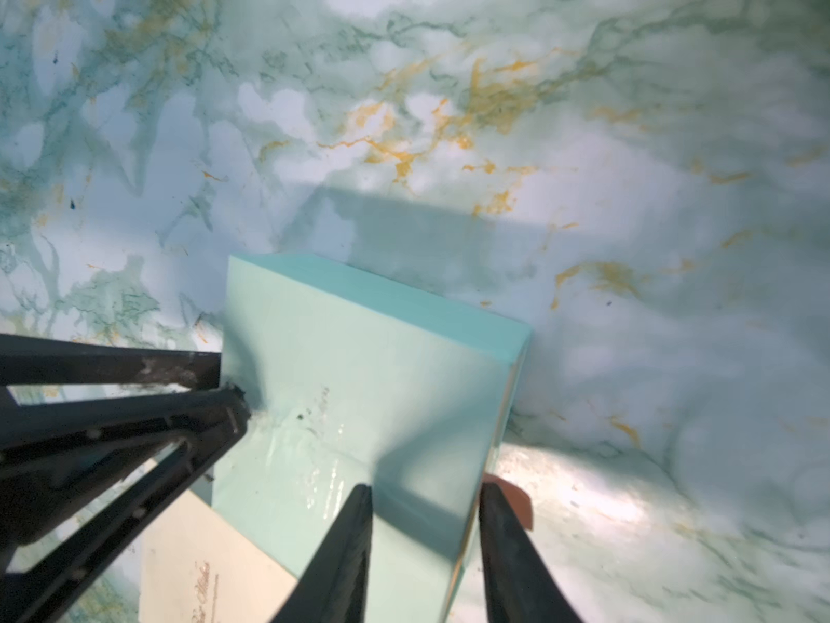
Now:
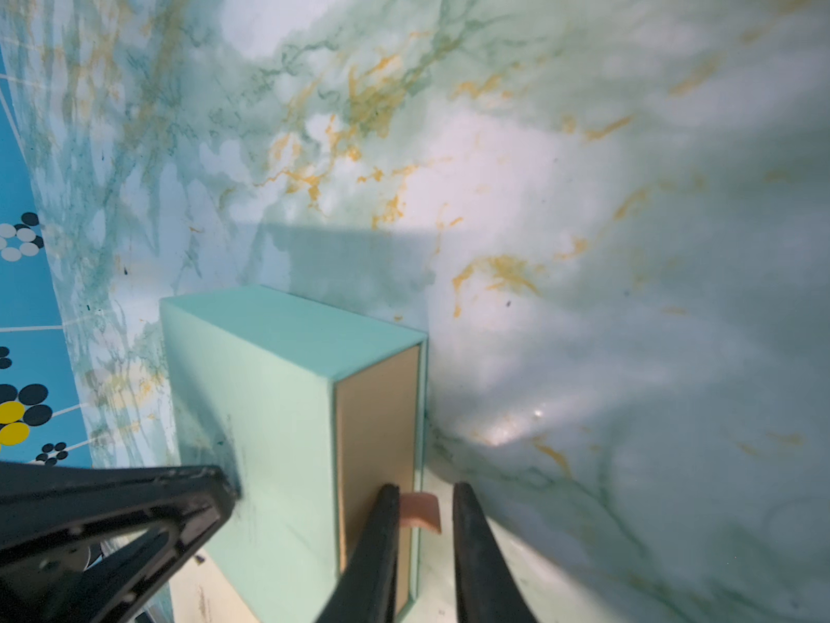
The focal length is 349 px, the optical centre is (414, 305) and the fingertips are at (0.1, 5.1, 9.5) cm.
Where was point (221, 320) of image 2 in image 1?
[328, 287]
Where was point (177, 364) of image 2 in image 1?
[228, 325]
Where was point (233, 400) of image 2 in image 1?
[334, 372]
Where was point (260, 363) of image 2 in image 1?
[401, 339]
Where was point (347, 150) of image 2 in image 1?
[456, 136]
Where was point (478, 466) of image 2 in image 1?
[549, 440]
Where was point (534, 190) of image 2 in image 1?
[654, 213]
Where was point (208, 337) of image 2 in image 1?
[306, 303]
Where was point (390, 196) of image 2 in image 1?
[500, 190]
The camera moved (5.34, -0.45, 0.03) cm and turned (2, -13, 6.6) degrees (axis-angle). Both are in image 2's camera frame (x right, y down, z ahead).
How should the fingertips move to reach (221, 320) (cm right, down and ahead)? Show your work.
In image 1: (328, 287)
Lens distortion: small
Corrected for the turn = (328, 287) rotated by (-2, 13, -6.6) degrees = (408, 305)
Parallax in x = 408 - 221 = 187 px
Pixels from centre = 408 - 414 = -6 px
Depth = (focal length · move right - pixels from centre · move ahead) / parallax = (349 · 5.34 - (-6) · 0.03) / 187 = (1863.66 - (-0.18)) / 187 = 1863.84 / 187 = 10.0 cm
Right of the camera = (x - centre x) · depth / focal length = (221 - 414) · 10.0 / 349 = -5.5 cm
Down from the camera = (y - centre y) · depth / focal length = (320 - 305) · 10.0 / 349 = 0.4 cm
Offset = (right, down, depth) - fingertips = (-5.5, 0.4, 10.0) - (0.1, 5.1, 9.5) = (-5.6, -4.7, 0.5) cm
Between the fingers? no
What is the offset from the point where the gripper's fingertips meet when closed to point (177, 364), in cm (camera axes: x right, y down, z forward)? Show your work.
In image 1: (228, 325)
Lens distortion: small
Corrected for the turn = (228, 325) rotated by (-2, 13, -6.6) degrees = (323, 350)
Parallax in x = 323 - 177 = 146 px
Pixels from centre = 323 - 414 = -91 px
Depth = (focal length · move right - pixels from centre · move ahead) / parallax = (349 · 5.34 - (-91) · 0.03) / 146 = (1863.66 - (-2.73)) / 146 = 1866.39 / 146 = 12.8 cm
Right of the camera ≈ -8.8 cm
Down from the camera ≈ 2.0 cm
Offset = (right, down, depth) - fingertips = (-8.8, 2.0, 12.8) - (0.1, 5.1, 9.5) = (-8.9, -3.1, 3.3) cm
Between the fingers? no
